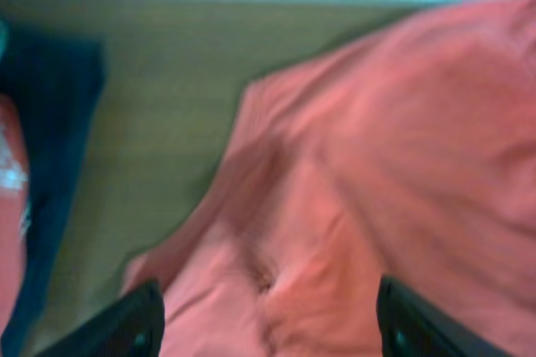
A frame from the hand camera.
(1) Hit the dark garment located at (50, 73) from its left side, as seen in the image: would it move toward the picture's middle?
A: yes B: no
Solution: A
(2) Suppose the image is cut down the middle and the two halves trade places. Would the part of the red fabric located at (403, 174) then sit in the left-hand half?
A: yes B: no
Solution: A
